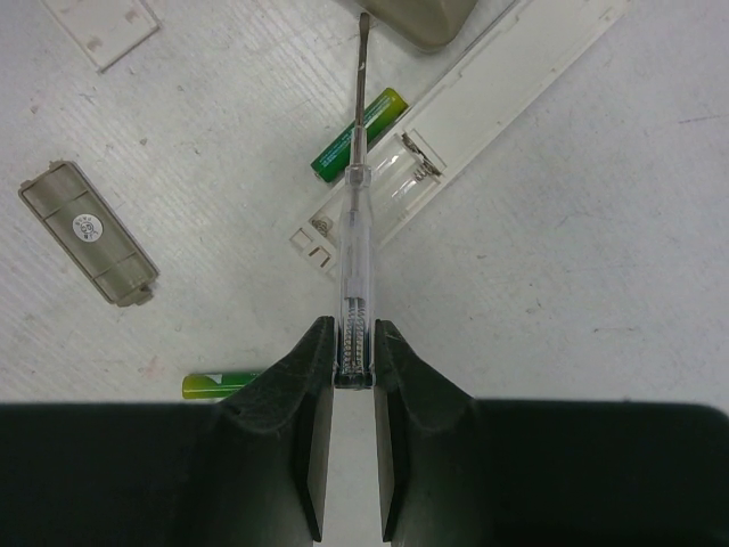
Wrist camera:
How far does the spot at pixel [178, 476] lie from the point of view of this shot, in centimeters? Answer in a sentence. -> The distance between the lens and the spot at pixel [178, 476] is 3 centimeters.
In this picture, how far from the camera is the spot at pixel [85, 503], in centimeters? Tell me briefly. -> The depth of the spot at pixel [85, 503] is 3 centimeters.
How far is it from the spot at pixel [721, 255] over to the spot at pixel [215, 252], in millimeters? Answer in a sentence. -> Measured point to point, the spot at pixel [721, 255] and the spot at pixel [215, 252] are 232 millimeters apart.
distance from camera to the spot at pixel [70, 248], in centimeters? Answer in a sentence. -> Looking through the camera, the spot at pixel [70, 248] is about 18 centimeters away.
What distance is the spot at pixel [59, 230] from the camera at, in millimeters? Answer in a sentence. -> The estimated depth of the spot at pixel [59, 230] from the camera is 175 millimeters.
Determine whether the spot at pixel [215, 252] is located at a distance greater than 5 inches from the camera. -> Yes
